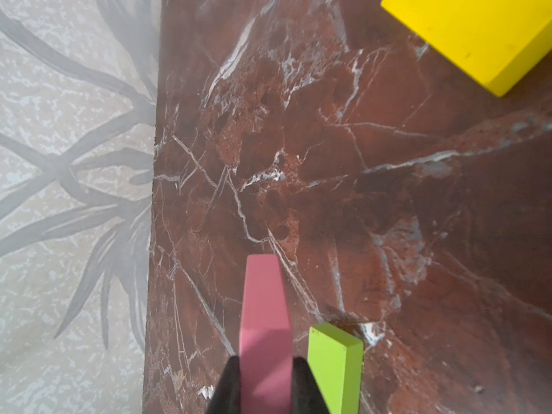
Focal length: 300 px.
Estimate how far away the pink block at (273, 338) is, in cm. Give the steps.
Real size ~ 1.5 cm
Edges: (239, 338), (292, 338)
Size in the image = 292 - 239 = 53 px
Distance = focal length * real size / size in the image = 300 * 1.5 / 53 = 8.5 cm
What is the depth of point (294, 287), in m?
0.19
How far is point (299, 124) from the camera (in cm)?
19.2
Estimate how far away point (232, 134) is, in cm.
26.1
